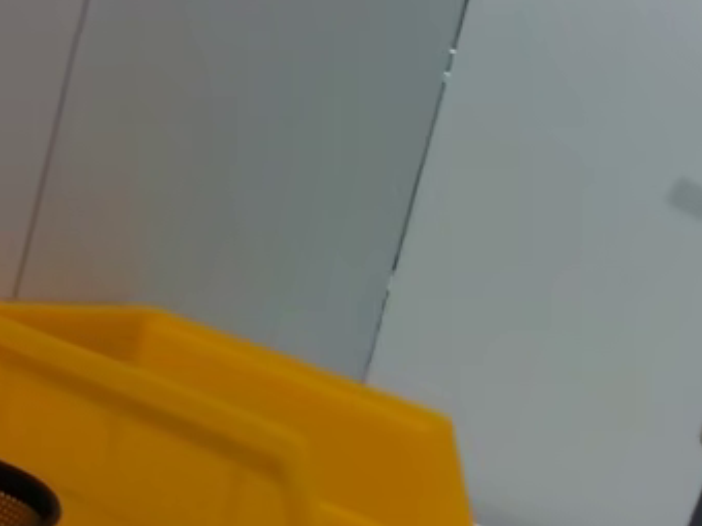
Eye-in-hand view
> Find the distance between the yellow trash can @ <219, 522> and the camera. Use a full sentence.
The camera is separated from the yellow trash can @ <219, 522> by 49 centimeters.
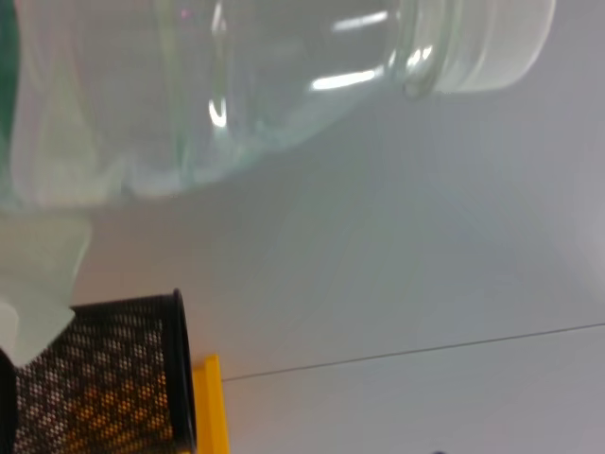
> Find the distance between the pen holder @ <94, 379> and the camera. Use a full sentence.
The camera is separated from the pen holder @ <94, 379> by 26 centimeters.
